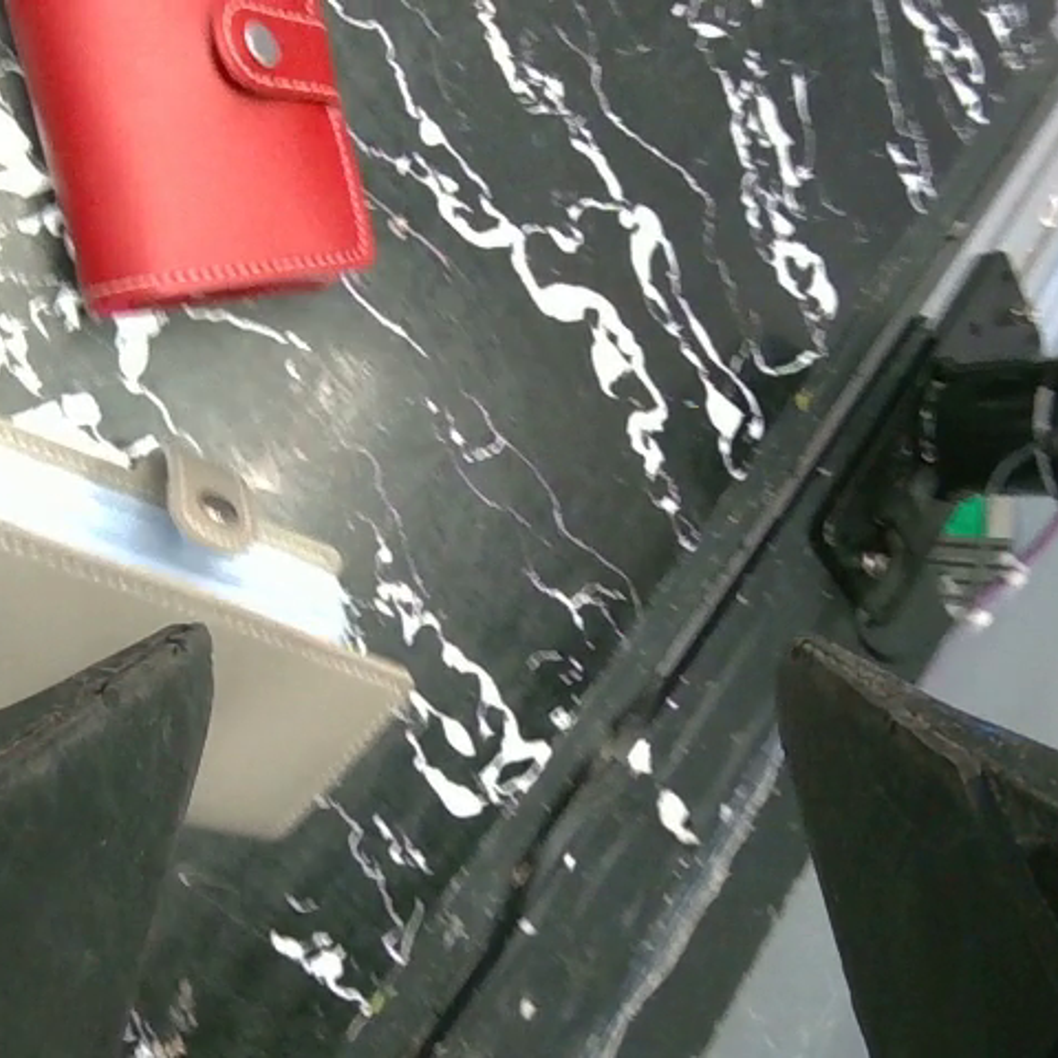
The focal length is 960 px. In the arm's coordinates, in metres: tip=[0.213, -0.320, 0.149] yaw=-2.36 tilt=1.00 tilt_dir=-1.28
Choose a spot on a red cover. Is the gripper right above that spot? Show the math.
Red cover: pixel (181, 87)
Going straight down, the gripper lands at: (247, 596)
Gap right in the image ≈ -0.015 m
Gap up in the image ≈ 0.118 m
Image right, in the arm's axes = (cos(yaw), sin(yaw)) = (cos(-2.36), sin(-2.36)) = (-0.710, -0.704)
Image up, in the arm's axes = (-sin(yaw), cos(yaw)) = (0.704, -0.710)
Move = gap right * image right + gap up * image up = -0.015 * (-0.710, -0.704) + 0.118 * (0.704, -0.710) = (0.094, -0.073) m
Goal = tip + move = (0.213, -0.320) + (0.094, -0.073) = (0.307, -0.393) m
Distance to move = sqrt(0.094^2 + (-0.073)^2) = 0.119 m
Lined up (within 0.02 m)? 0.119 >= 0.02, so no
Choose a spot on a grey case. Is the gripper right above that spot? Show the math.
Grey case: pixel (18, 596)
Going straight down, the gripper lands at: (247, 596)
Gap right in the image ≈ -0.054 m
Gap up in the image ≈ 0.005 m
Image right, in the arm's axes = (cos(yaw), sin(yaw)) = (cos(-2.36), sin(-2.36)) = (-0.710, -0.704)
Image up, in the arm's axes = (-sin(yaw), cos(yaw)) = (0.704, -0.710)
Move = gap right * image right + gap up * image up = -0.054 * (-0.710, -0.704) + 0.005 * (0.704, -0.710) = (0.042, 0.034) m
Goal = tip + move = (0.213, -0.320) + (0.042, 0.034) = (0.255, -0.286) m
Distance to move = sqrt(0.042^2 + 0.034^2) = 0.054 m
Lined up (within 0.02 m)? 0.054 >= 0.02, so no
